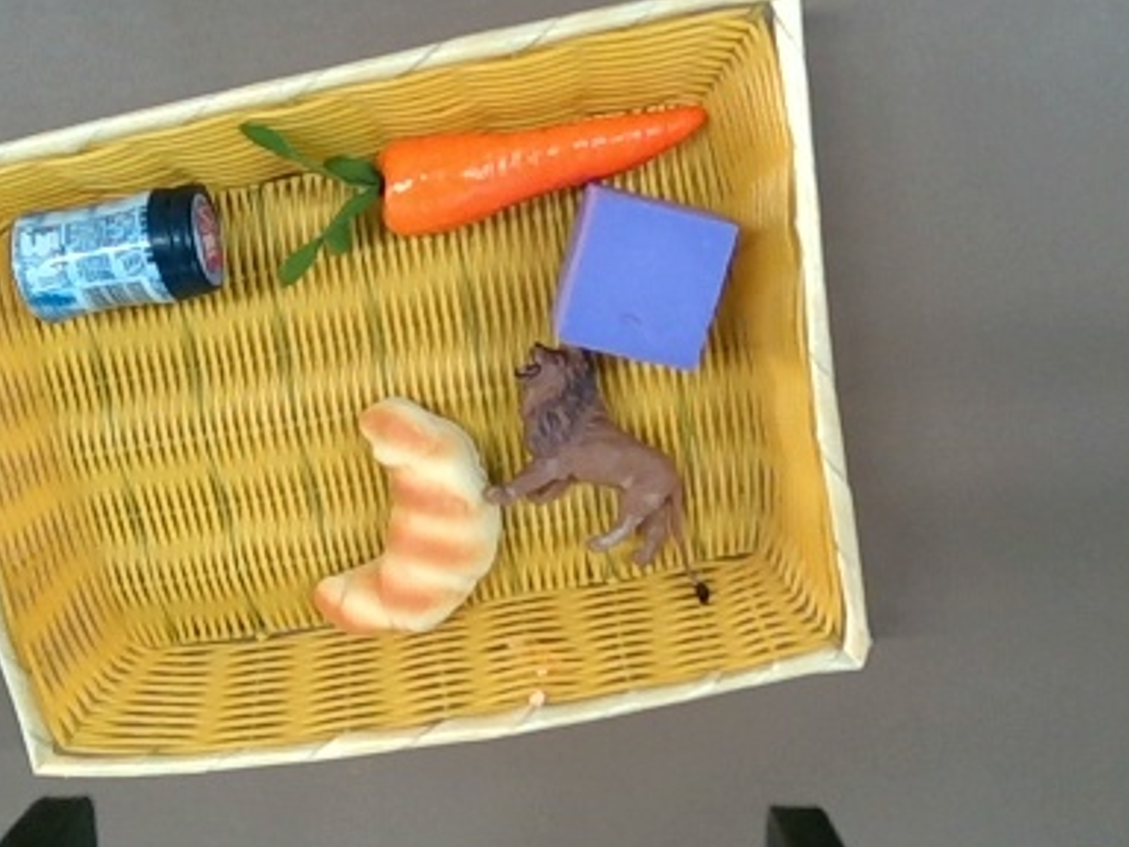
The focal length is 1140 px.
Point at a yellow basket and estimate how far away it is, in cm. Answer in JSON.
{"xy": [154, 472], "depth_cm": 53.6}
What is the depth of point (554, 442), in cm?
49.8
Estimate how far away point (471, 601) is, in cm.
53.9
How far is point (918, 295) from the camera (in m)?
0.494
